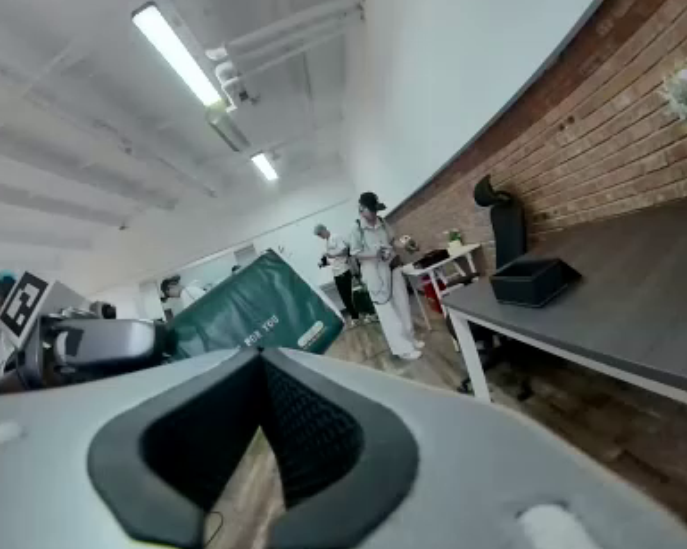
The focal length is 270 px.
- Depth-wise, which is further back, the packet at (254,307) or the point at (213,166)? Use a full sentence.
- When the packet at (254,307) and the point at (213,166) are compared by camera distance, the farther is the point at (213,166).
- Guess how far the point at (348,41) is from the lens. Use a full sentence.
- From where the picture was taken, the point at (348,41) is about 7 ft away.
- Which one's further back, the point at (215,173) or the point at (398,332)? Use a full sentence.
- Out of the point at (215,173) and the point at (398,332), the one further from the camera is the point at (215,173).
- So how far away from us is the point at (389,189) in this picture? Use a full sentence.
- The point at (389,189) appears at a camera distance of 11 ft.
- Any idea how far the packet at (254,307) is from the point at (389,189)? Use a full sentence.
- The 3D distance between the packet at (254,307) and the point at (389,189) comes to 11 ft.
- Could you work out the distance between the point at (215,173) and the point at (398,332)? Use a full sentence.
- In the real scene, the point at (215,173) and the point at (398,332) are separated by 13 ft, point to point.
